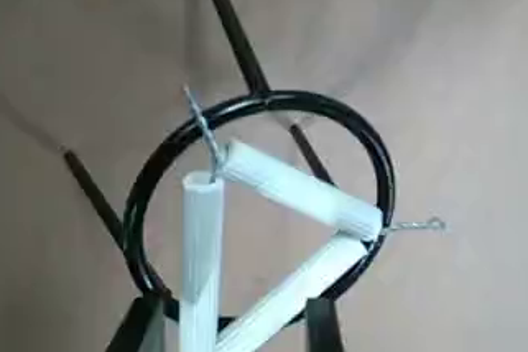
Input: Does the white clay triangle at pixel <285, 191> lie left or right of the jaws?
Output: Right.
